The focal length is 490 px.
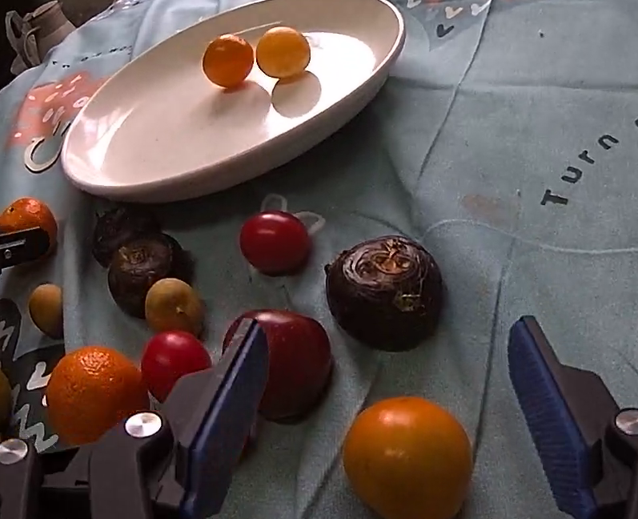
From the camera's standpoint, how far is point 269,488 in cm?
16.0

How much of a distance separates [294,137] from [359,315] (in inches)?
3.94

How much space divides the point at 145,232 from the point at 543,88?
23.6 cm

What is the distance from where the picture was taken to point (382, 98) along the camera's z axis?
0.29 meters

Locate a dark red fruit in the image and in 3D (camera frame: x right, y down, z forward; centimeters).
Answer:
(290,364), at (-1.0, 3.5, 16.1)

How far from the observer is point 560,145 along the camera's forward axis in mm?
215

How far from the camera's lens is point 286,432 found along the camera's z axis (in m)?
0.17

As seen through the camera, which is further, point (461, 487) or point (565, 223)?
point (565, 223)

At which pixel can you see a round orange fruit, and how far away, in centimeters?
[406, 462], 12.6 centimeters

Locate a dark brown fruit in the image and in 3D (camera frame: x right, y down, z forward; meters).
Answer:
(383, 292), at (0.023, 0.012, 0.176)

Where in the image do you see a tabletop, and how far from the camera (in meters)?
[599, 96], 0.226 meters

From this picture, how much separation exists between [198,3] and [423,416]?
1.819ft

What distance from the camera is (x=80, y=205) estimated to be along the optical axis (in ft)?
0.97

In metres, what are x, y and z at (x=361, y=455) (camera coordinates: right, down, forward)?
(0.011, 0.057, 0.135)

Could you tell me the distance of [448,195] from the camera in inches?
8.53

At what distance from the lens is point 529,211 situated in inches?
7.85

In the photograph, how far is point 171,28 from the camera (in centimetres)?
47.8

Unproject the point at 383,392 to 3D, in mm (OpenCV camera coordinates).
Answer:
(22, 48, 172)

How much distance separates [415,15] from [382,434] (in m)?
0.34

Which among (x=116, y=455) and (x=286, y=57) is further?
(x=286, y=57)

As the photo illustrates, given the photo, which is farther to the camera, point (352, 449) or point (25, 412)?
point (25, 412)
